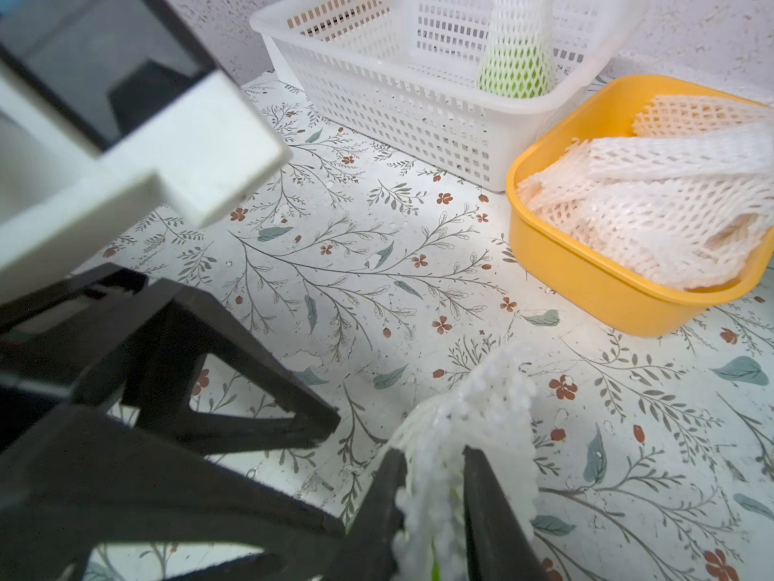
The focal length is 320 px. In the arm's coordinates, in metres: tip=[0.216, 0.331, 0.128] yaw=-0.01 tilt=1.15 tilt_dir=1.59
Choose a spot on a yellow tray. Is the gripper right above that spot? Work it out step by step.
Yellow tray: at (647, 309)
Going straight down, the gripper lands at: (437, 469)
Offset right in the image ≈ 0.124 m
Offset up in the image ≈ 0.094 m
Image right, in the arm's axes = (cos(yaw), sin(yaw)) = (cos(-0.01), sin(-0.01)) = (1.000, -0.010)
Image up, in the arm's axes = (-sin(yaw), cos(yaw)) = (0.010, 1.000)
Move = offset right × image right + offset up × image up = 0.124 × (1.000, -0.010) + 0.094 × (0.010, 1.000) = (0.125, 0.093) m
New position = tip + move = (0.216, 0.331) + (0.125, 0.093) = (0.341, 0.424) m
Length of the move = √(0.125² + 0.093²) = 0.156 m
Lined up (within 0.02 m)? 0.156 ≥ 0.02, so no
